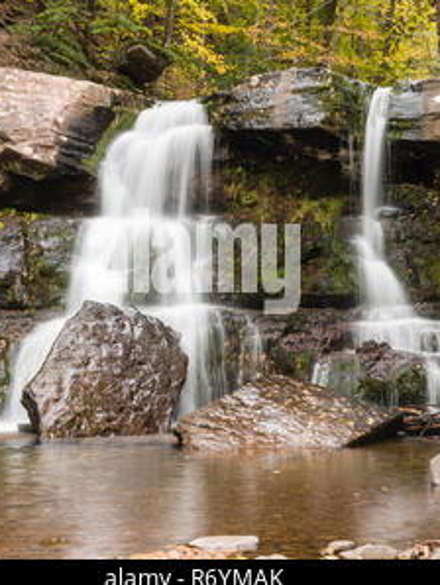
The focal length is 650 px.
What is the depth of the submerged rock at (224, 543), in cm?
299.6
